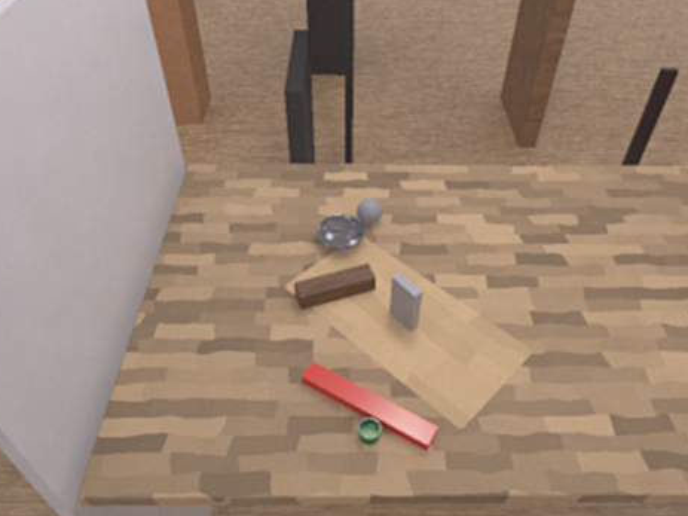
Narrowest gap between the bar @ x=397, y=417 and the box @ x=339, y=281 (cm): 13.1 centimeters
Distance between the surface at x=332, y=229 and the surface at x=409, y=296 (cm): 30.6 centimeters
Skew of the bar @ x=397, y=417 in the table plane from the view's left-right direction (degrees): 32°
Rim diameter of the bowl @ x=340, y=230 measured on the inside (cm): 9.8 centimeters
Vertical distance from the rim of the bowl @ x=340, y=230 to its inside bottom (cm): 2.0 centimeters
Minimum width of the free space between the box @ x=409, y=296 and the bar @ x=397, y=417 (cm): 15.6 centimeters
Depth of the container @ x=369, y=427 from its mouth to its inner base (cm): 1.7 centimeters
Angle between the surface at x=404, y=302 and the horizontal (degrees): 90°
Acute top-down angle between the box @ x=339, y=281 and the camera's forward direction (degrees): 71°
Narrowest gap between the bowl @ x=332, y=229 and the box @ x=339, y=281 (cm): 6.4 centimeters
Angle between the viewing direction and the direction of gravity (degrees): 45°
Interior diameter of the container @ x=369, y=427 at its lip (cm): 3.2 centimeters
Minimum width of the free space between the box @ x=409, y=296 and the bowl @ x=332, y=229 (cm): 16.4 centimeters
